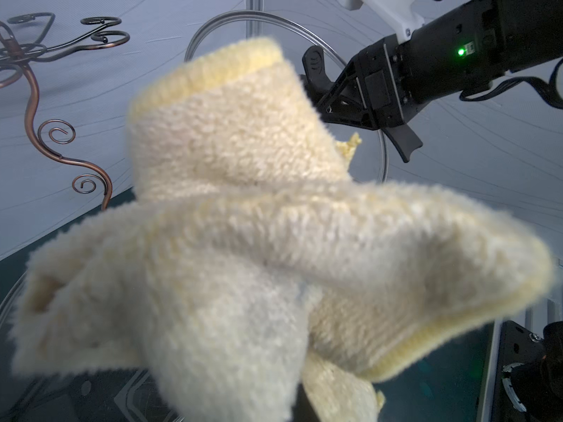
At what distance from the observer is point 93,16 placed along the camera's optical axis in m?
0.35

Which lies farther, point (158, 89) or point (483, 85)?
point (483, 85)

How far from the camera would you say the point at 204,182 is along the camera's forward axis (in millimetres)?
61

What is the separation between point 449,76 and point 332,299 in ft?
0.62

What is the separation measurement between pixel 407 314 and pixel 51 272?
3.63 inches

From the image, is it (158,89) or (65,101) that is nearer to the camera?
(158,89)

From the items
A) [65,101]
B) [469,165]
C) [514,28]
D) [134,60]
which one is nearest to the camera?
[514,28]

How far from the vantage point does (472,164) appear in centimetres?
51.2

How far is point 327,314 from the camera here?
0.07 metres

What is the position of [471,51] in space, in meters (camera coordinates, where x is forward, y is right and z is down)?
(0.169, 0.125, -0.100)

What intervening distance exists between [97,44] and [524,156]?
0.77 metres

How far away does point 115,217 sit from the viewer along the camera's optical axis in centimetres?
5.8

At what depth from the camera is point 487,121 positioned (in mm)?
462

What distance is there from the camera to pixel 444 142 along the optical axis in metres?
0.52

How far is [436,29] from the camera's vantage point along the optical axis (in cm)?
17.5

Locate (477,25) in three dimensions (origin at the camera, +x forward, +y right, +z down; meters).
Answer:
(0.164, 0.126, -0.112)

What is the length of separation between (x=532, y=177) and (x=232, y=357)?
63.3cm
